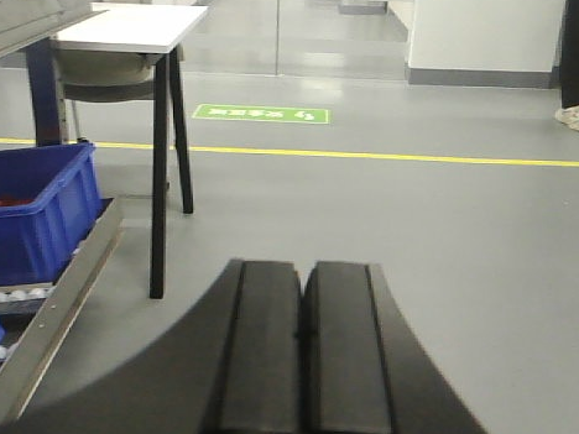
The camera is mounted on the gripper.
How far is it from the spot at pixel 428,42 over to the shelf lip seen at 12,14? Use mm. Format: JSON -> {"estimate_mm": 3284}
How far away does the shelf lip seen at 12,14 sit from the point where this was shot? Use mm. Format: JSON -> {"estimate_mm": 877}
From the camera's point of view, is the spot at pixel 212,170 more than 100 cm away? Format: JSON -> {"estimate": true}
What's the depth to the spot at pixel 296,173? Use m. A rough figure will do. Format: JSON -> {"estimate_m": 2.56}
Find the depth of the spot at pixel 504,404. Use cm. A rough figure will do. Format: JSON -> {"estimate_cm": 141}
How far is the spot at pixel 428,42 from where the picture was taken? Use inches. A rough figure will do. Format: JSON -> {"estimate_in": 149}
